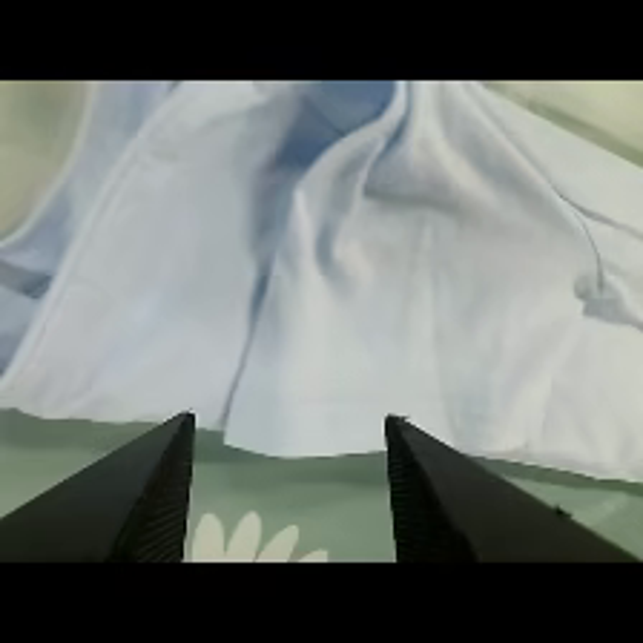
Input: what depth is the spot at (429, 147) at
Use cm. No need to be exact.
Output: 31 centimetres
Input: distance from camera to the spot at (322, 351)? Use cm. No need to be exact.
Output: 30 centimetres
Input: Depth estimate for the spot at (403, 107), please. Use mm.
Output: 301 millimetres
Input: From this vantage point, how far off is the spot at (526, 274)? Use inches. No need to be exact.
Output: 14 inches
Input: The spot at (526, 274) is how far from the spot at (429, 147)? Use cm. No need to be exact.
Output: 9 centimetres
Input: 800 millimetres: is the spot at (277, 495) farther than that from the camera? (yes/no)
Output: no
